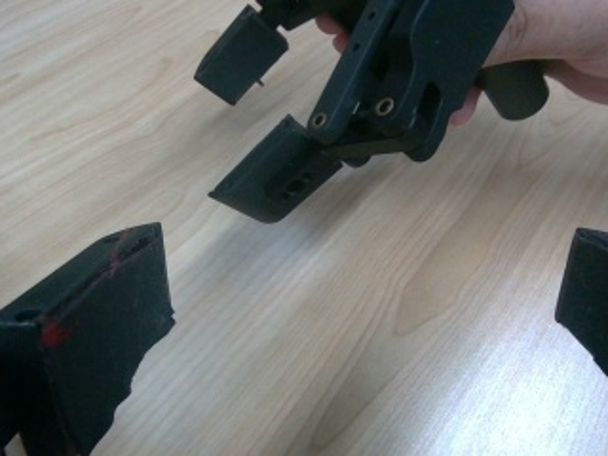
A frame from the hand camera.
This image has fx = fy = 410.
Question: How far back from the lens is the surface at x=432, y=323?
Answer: 19 cm

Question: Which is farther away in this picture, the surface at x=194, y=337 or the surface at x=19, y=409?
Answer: the surface at x=194, y=337

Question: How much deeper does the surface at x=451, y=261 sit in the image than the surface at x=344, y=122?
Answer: 9 cm

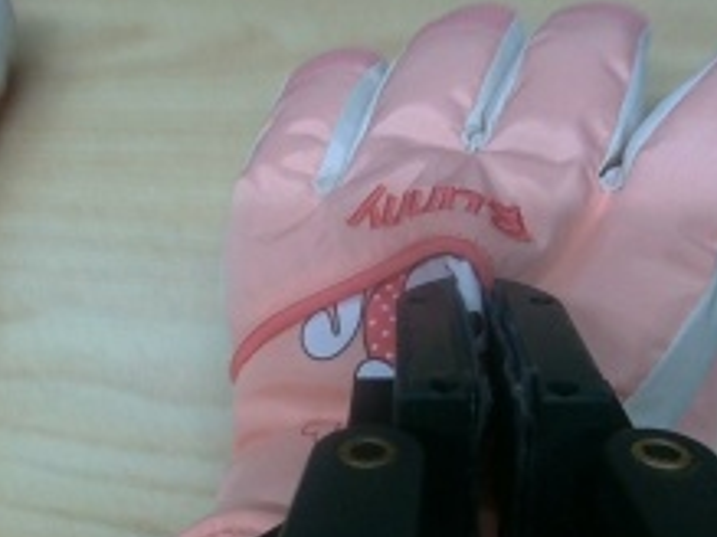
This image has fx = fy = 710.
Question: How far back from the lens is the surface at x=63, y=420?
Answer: 16 cm

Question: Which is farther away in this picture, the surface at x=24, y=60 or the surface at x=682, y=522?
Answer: the surface at x=24, y=60

